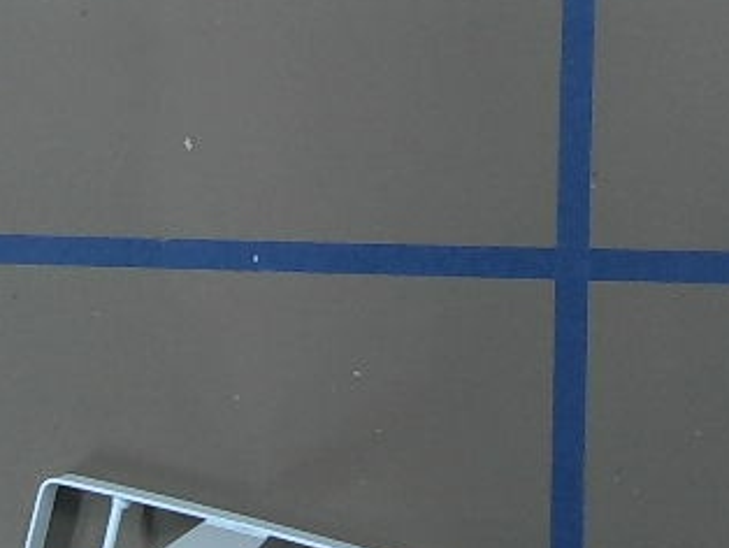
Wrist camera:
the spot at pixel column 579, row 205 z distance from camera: 34 cm
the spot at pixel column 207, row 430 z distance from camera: 35 cm
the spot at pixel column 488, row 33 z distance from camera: 35 cm
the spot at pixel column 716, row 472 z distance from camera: 33 cm
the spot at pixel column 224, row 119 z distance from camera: 35 cm
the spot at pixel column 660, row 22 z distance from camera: 35 cm
